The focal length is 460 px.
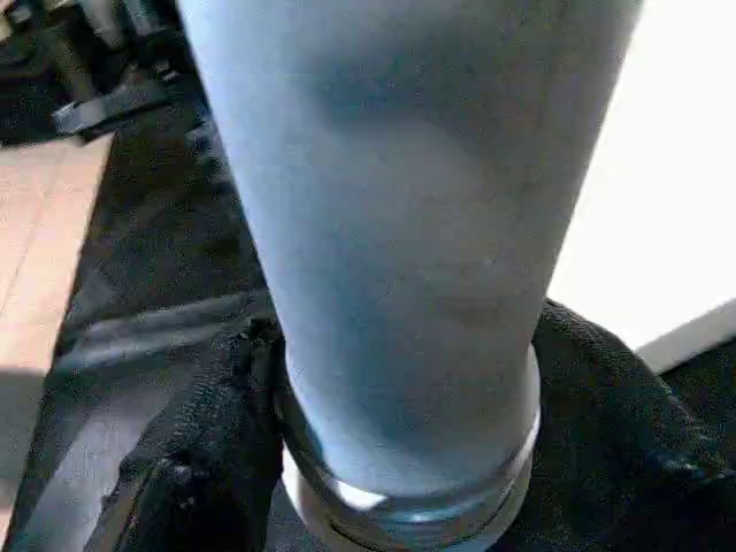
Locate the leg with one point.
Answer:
(401, 230)

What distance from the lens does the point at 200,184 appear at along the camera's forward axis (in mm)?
225
